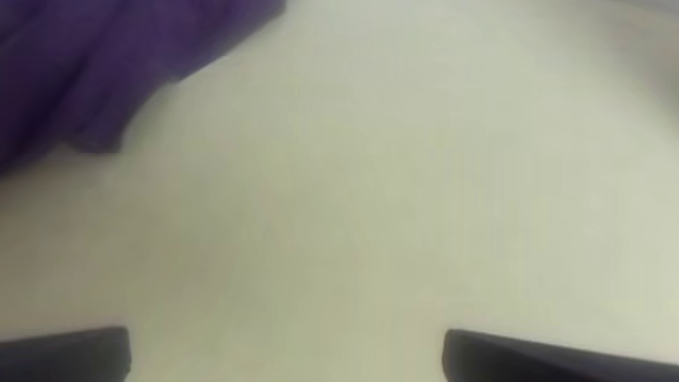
Depth of the point at (428, 56) from the viewer? Reply in plain English. Its depth is about 32.7 cm.
Taking depth into account, what's the distance between the point at (416, 228) and the point at (115, 12)? Reply in plain English. They're about 24.3 cm apart.
Which of these is closer to the viewer: the point at (105, 125) or the point at (291, 340)? Reply in plain English. The nearer one is the point at (291, 340).
distance from camera to the point at (115, 12)? Reply in plain English. Roughly 31.4 cm.
